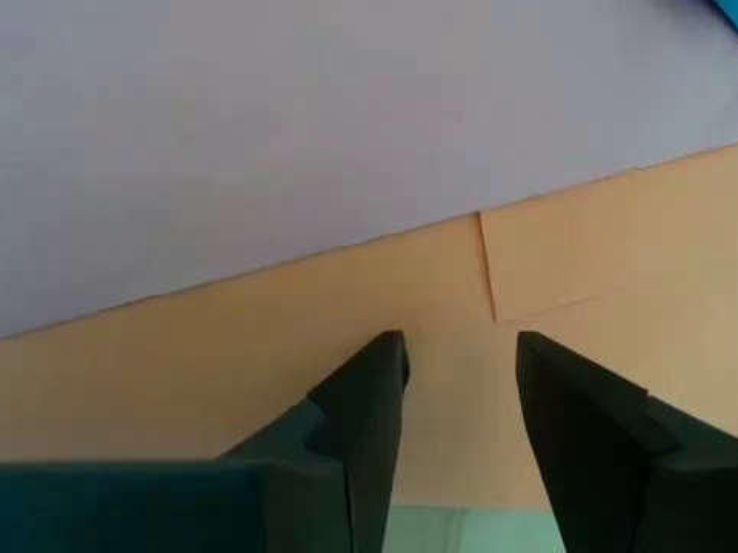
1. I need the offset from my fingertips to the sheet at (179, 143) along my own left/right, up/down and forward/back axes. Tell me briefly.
Roughly 5.4 cm left, 4.7 cm up and 0.2 cm back.
